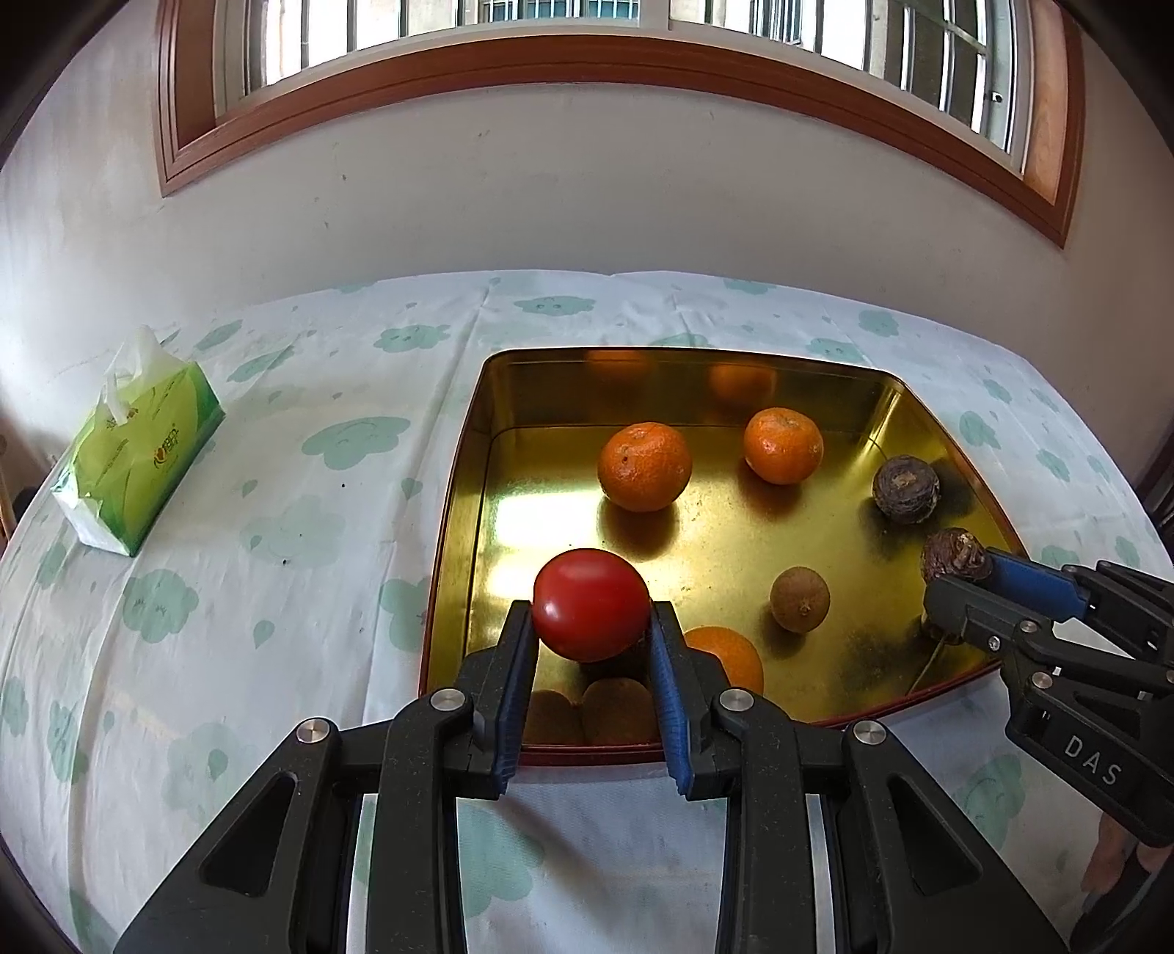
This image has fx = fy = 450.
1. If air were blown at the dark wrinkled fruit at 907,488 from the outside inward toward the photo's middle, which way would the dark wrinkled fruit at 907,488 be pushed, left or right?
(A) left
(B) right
A
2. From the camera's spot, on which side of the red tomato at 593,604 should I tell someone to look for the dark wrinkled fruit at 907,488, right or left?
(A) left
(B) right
B
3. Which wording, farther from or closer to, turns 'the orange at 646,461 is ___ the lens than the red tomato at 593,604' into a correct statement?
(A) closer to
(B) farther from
B
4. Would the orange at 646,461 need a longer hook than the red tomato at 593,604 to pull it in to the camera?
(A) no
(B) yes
B
